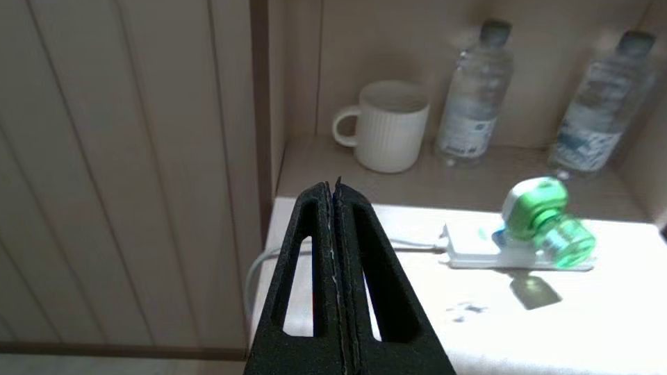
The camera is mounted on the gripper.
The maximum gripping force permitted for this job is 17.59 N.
<question>Tell me the distance from the viewpoint to the table at pixel (x=574, y=348). Give it in inches.</question>
<answer>Around 17.5 in</answer>
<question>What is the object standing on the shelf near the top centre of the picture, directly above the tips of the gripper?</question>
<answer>It is a white mug with a handle.</answer>
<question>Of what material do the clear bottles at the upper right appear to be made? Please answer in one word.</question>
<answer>Plastic</answer>
<question>Looking at this photo, is the strip at pixel (x=475, y=251) or pixel (x=151, y=349) farther from where the picture was taken?</question>
<answer>Pixel (x=151, y=349)</answer>
<question>Let me know the depth of pixel (x=401, y=41). Give it in inches.</question>
<answer>Around 23.7 in</answer>
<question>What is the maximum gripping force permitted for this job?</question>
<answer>17.59 N</answer>
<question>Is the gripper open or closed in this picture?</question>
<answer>The gripper is closed.</answer>
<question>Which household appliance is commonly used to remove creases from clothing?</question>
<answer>An iron</answer>
